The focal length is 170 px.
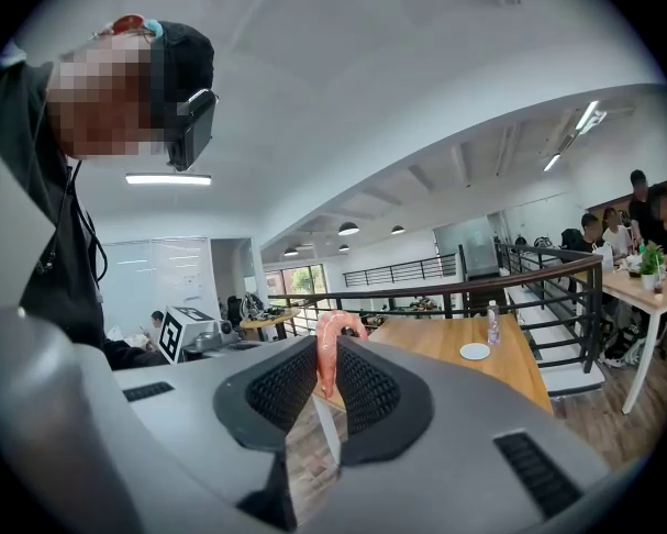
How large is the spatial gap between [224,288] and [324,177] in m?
4.247

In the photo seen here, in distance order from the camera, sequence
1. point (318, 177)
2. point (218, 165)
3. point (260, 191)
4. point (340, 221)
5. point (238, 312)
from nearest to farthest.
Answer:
1. point (318, 177)
2. point (218, 165)
3. point (260, 191)
4. point (238, 312)
5. point (340, 221)

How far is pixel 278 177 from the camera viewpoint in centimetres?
209.8

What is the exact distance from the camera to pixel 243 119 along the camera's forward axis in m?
1.326

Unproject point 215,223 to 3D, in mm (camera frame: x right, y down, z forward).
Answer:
(-1821, -671, 2198)

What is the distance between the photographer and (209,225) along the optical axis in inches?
83.81

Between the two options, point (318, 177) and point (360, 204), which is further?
point (360, 204)

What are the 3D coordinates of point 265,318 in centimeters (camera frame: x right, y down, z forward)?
(-76.5, 58.1, 175.1)

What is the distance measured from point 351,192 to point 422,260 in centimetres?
472.7

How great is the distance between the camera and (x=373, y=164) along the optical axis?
1115mm

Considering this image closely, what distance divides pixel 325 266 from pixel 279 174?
5.098 meters

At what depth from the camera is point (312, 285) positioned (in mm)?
6727

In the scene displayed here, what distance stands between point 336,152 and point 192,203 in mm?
2242

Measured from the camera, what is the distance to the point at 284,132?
1.689 m

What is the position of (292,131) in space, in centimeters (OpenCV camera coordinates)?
(-50.0, -171.0, 170.3)

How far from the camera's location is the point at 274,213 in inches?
89.33

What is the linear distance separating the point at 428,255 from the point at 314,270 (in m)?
4.323

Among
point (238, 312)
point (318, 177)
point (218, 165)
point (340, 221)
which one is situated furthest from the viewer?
point (340, 221)

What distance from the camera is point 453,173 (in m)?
3.323

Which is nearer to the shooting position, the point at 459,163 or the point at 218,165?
the point at 218,165

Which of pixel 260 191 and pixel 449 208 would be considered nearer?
pixel 260 191

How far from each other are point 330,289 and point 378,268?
2207 millimetres

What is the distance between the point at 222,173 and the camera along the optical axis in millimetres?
2050
